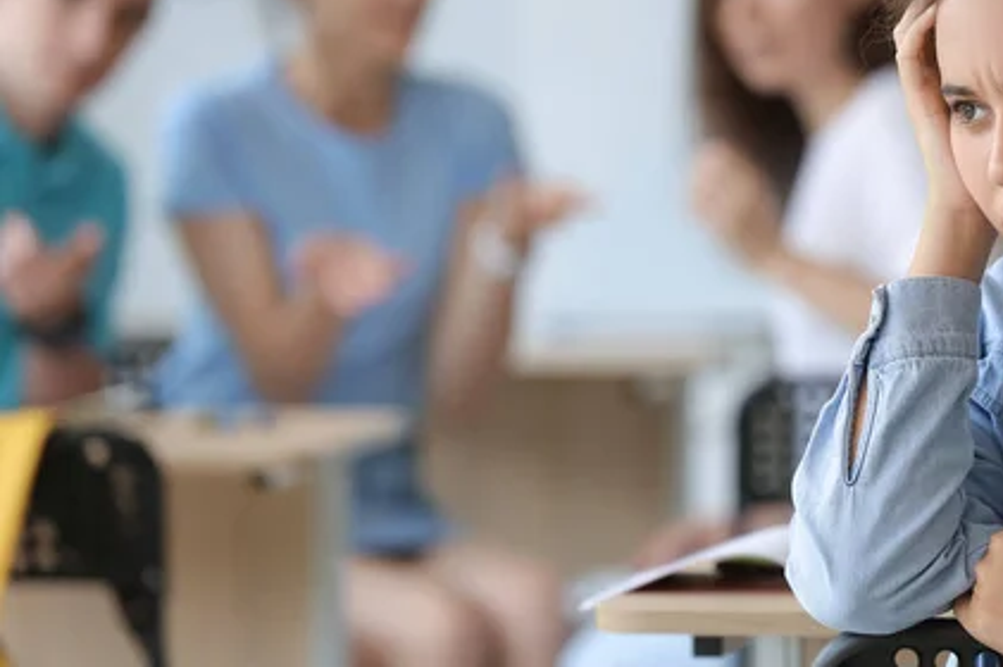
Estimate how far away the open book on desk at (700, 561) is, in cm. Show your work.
Edge pixels: (579, 604), (788, 555)
Actual size ≈ 18.0 cm
Apparent size = sqrt((788 - 579)^2 + (604 - 555)^2) = 215 px
Focal length ≈ 3670 px
Distance = focal length * actual size / apparent size = 3670 * 18.0 / 215 = 307.3 cm
